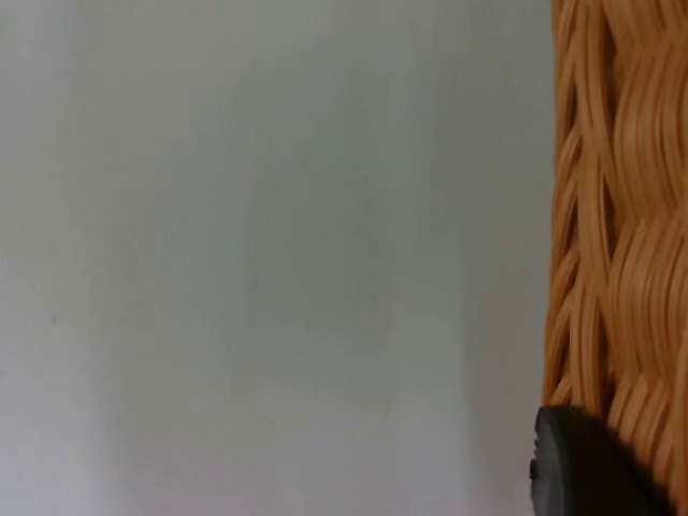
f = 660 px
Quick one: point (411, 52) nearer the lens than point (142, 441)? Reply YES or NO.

NO

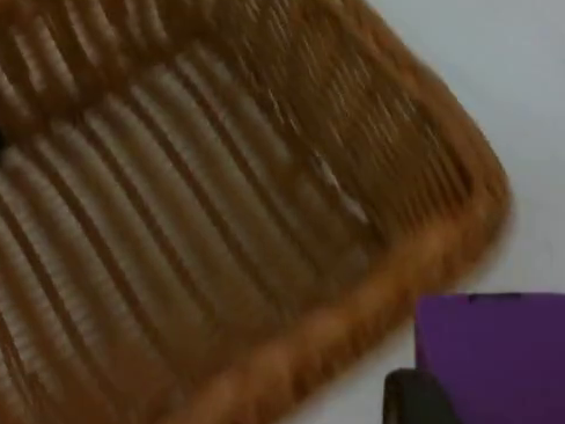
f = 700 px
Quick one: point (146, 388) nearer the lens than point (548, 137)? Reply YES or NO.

YES

